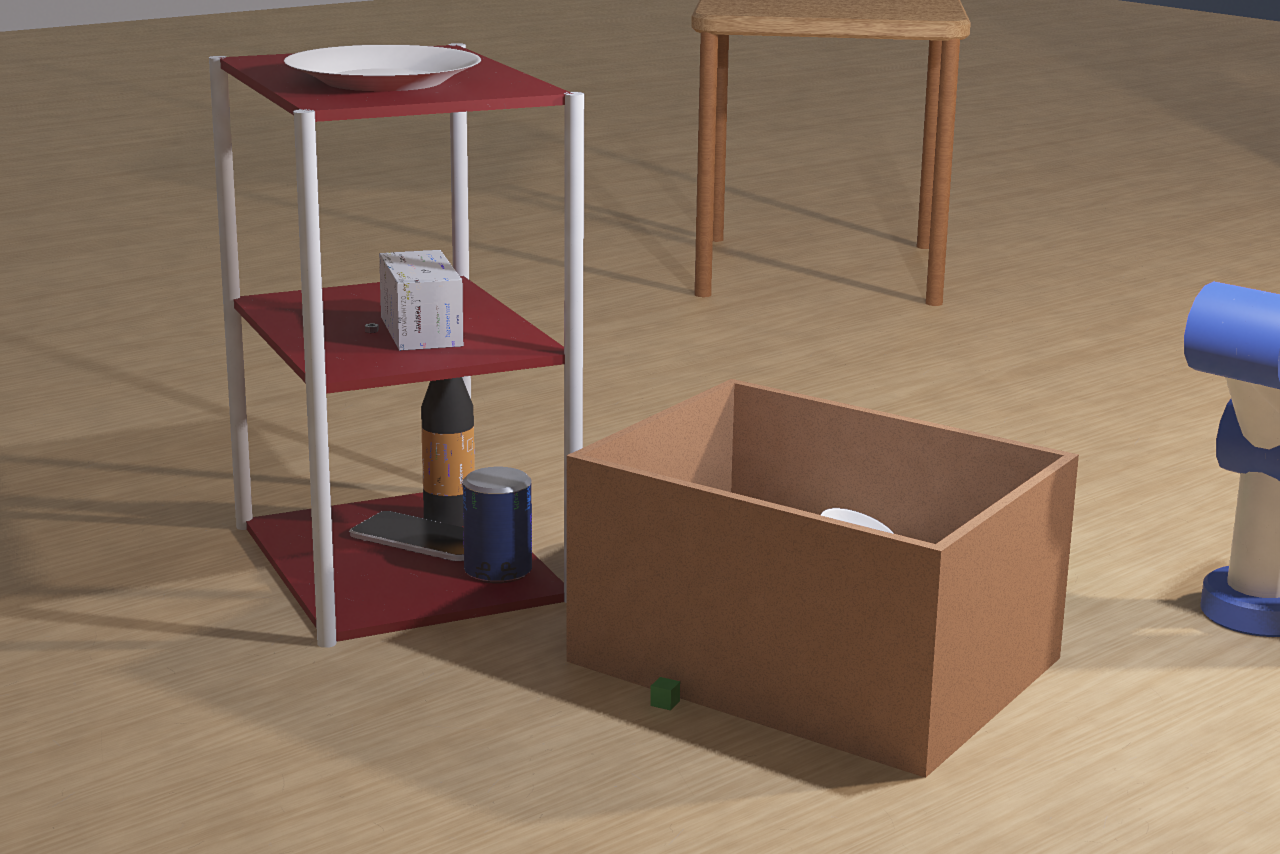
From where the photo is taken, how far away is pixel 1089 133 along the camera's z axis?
4.674 meters

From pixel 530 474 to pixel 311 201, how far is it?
0.704 metres

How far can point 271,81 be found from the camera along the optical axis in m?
1.994

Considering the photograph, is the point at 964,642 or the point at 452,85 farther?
the point at 452,85

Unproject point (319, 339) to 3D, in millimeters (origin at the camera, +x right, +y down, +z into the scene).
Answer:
(-308, -84, 1908)

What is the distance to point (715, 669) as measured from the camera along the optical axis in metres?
1.884

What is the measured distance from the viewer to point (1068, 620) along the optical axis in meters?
2.099

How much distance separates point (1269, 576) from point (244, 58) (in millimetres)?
1213

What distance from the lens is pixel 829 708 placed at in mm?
1819

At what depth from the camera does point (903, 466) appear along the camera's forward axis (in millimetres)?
2045

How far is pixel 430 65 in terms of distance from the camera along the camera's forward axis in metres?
2.049

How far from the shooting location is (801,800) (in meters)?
1.738

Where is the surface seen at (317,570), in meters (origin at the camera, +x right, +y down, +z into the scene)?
(-0.323, 0.144, 1.987)

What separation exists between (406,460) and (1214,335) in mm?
1059

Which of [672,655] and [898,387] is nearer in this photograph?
[672,655]

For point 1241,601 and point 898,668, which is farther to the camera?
point 1241,601

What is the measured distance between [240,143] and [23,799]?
2.893 meters
